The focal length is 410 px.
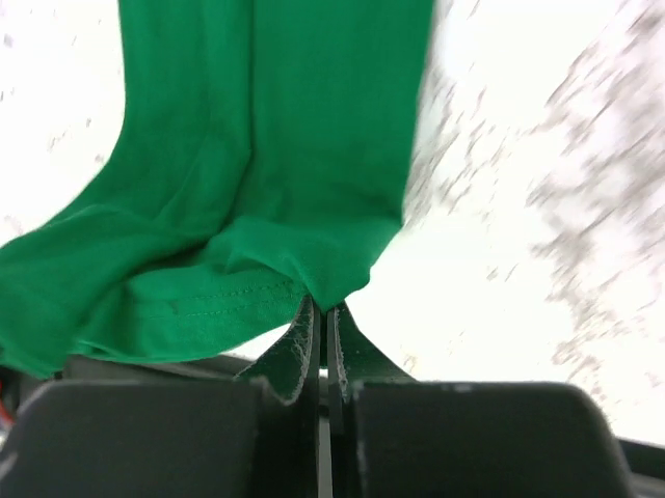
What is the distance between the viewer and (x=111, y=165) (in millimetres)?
266

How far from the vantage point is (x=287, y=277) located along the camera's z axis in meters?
0.160

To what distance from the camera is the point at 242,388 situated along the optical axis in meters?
0.034

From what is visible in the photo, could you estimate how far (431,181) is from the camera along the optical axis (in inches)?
9.30

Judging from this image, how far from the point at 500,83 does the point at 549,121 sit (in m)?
0.033

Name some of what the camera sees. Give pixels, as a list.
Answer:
- green hem (261,291)

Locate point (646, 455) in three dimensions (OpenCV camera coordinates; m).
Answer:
(0.193, 0.126, 0.246)

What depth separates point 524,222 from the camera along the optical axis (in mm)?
228

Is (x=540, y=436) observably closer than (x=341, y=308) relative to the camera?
Yes

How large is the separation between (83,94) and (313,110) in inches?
6.84

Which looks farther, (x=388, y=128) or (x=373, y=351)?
(x=388, y=128)

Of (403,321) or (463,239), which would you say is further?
(403,321)

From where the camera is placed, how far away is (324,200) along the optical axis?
0.247 metres

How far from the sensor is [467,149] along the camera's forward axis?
0.226 metres

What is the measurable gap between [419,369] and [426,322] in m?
0.035

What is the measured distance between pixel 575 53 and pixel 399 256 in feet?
0.459

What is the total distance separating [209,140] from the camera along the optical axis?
0.255 meters

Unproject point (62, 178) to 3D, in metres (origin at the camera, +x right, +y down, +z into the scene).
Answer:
(-0.206, -0.055, 0.310)
